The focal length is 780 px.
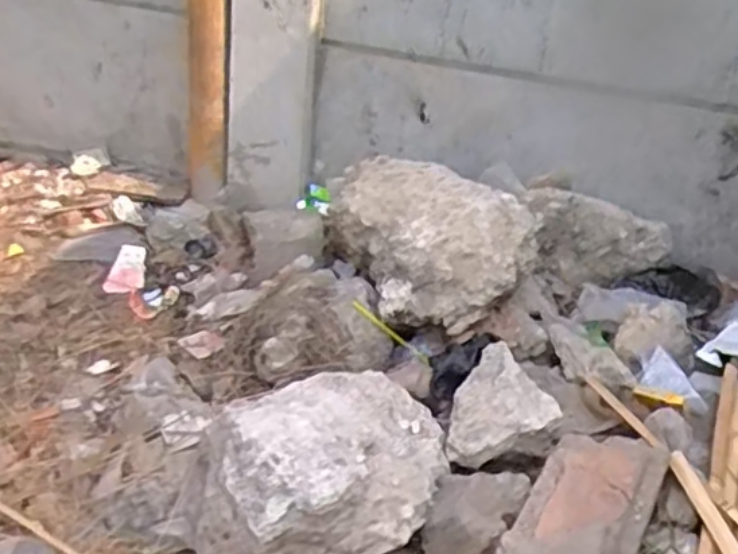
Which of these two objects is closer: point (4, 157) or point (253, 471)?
point (253, 471)

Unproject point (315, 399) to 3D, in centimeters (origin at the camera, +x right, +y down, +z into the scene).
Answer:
(-6.9, 16.2, 105.7)

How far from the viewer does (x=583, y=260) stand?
63.42 inches

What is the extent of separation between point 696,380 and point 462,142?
2.216ft

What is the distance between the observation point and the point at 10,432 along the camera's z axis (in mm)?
1202

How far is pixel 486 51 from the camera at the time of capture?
5.219 ft

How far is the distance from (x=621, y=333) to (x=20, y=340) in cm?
104.1

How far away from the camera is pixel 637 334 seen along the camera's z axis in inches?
54.96

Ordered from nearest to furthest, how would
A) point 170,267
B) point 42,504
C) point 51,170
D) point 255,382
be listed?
point 42,504, point 255,382, point 170,267, point 51,170

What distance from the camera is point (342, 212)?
1.437 meters

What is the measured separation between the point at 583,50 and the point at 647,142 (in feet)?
0.760

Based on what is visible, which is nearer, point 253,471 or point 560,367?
point 253,471

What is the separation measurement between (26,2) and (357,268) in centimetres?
86.8

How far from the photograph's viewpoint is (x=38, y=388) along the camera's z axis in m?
1.275

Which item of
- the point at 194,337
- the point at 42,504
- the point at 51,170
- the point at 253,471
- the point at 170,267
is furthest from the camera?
the point at 51,170

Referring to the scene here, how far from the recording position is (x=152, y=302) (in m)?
1.482

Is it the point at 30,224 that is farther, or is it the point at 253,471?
the point at 30,224

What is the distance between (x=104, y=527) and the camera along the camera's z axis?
3.521 feet

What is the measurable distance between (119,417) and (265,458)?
0.411 metres

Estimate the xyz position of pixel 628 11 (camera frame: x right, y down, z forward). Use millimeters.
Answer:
(503, -515, 1468)

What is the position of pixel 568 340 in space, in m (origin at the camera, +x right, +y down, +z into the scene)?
(0.355, 0.112, 1.372)

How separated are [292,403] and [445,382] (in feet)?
0.912

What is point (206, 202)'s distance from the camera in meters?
1.775
